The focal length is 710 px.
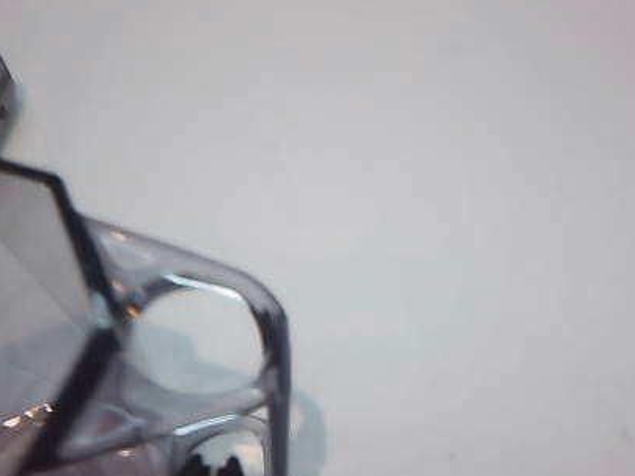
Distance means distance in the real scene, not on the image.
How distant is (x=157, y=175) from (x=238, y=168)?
0.094ft

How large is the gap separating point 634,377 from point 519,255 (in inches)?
1.85

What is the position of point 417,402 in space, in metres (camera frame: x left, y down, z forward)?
(-0.028, 0.046, 0.204)

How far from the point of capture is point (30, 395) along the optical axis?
0.208 m

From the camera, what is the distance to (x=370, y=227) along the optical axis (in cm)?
23.5

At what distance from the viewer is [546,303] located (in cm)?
21.9

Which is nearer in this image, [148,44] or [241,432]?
[241,432]

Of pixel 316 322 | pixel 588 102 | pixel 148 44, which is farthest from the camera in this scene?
pixel 148 44

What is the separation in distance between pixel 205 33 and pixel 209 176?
74mm

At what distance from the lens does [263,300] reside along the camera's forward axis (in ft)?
0.721

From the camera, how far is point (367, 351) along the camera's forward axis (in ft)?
0.697

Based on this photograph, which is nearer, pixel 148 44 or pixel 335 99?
pixel 335 99

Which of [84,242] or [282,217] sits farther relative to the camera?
[282,217]

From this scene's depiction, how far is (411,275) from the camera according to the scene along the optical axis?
8.86 inches

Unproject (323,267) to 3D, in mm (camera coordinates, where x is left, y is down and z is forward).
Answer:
(-2, 9, 228)

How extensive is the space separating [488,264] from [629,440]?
61 mm

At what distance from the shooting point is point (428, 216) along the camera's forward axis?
0.237m

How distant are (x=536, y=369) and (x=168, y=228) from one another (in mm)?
122

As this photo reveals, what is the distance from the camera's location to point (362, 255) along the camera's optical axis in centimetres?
23.0

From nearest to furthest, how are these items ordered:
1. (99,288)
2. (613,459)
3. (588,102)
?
(99,288)
(613,459)
(588,102)

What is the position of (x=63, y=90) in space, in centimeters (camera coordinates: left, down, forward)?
(10.0, -5.8, 27.4)

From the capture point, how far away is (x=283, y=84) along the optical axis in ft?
0.889

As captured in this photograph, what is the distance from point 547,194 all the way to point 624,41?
0.266 ft
